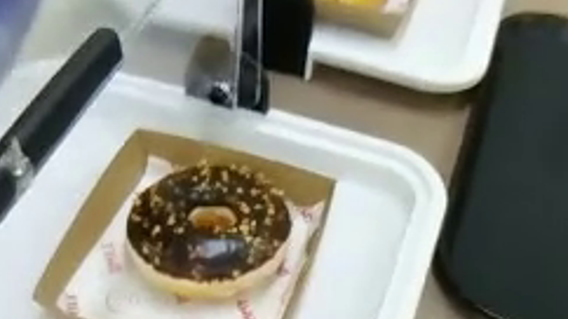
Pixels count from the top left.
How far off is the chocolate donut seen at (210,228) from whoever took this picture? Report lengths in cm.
Roughly 47.7 cm.
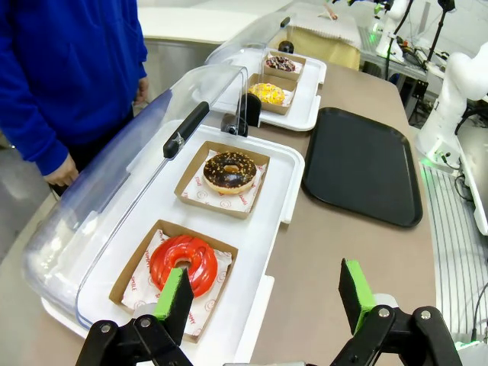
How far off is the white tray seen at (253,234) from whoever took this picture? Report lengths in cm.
Roughly 43.4 cm.
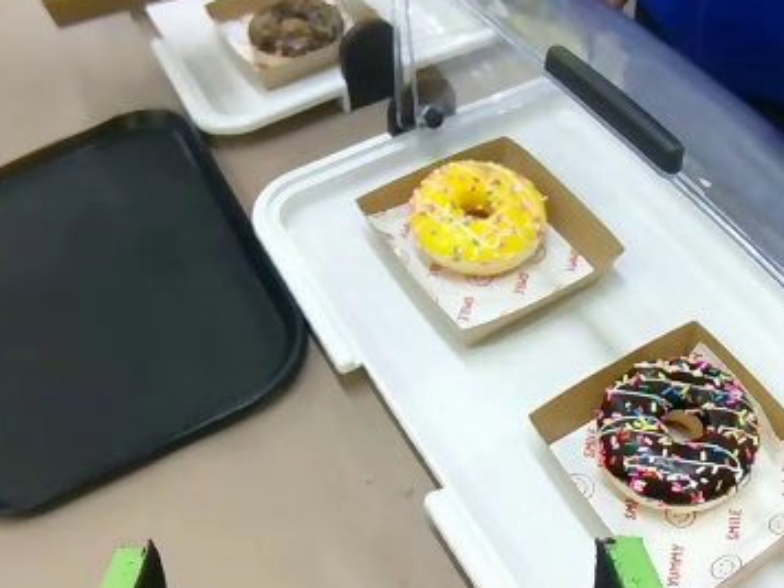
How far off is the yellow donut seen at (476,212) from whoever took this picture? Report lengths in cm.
Roughly 54.6 cm.
